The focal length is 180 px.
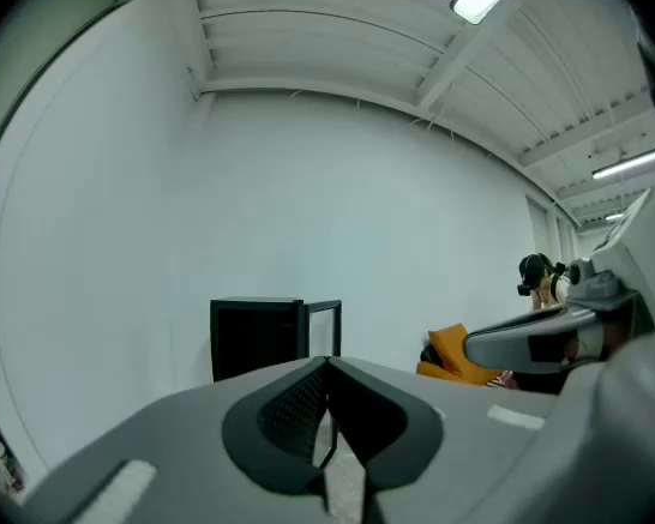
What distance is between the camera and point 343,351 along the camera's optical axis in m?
1.071

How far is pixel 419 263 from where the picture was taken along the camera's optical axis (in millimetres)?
1253

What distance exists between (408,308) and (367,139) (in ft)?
4.627

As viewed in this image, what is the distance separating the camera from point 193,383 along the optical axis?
0.872 m

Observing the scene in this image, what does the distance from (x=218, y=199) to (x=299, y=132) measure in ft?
2.663

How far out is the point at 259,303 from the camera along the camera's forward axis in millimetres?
689

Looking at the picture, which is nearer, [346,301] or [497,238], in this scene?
[346,301]

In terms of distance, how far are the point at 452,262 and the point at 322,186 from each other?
1193mm

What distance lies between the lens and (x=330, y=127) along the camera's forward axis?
1.333 meters

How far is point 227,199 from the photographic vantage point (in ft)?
3.613

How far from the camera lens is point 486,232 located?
1448 millimetres

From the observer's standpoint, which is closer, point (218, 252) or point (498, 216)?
point (218, 252)

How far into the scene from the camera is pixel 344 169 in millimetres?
1281

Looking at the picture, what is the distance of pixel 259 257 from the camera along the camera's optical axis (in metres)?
1.088

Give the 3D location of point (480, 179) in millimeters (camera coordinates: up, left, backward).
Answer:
(955, -1698, -1568)

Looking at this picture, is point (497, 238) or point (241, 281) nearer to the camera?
point (241, 281)

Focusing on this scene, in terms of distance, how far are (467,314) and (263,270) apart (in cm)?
162.8

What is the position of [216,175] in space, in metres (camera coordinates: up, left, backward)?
(0.615, 0.780, -1.108)

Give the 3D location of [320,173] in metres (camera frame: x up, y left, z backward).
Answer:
(0.644, 0.050, -1.244)

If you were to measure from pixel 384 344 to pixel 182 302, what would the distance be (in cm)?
133.8

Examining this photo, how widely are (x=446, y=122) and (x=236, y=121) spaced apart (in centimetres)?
202.9
